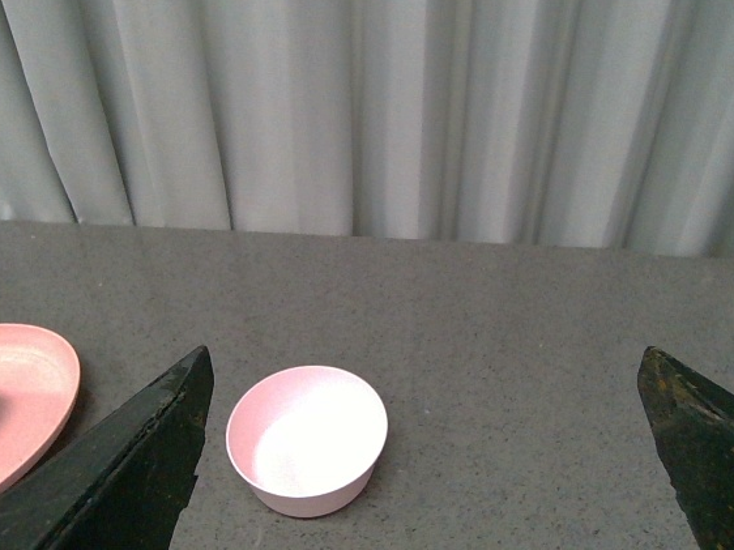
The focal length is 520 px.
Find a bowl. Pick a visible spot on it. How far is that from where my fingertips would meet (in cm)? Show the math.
Where the fingertips would meet: pixel (413, 359), depth ≈ 10.0 cm
Bowl: pixel (308, 439), depth ≈ 44.1 cm
Forward = object depth - fingertip depth = 44.1 - 10.0 = 34.1 cm
Right of the fingertips ≈ -6.2 cm
Down from the fingertips ≈ 14.5 cm
Distance = sqrt(forward^2 + right^2 + down^2) = sqrt(34.1^2 + (-6.2)^2 + 14.5^2) = 37.6 cm
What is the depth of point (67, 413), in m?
0.42
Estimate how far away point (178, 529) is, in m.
0.37
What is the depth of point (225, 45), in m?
0.63
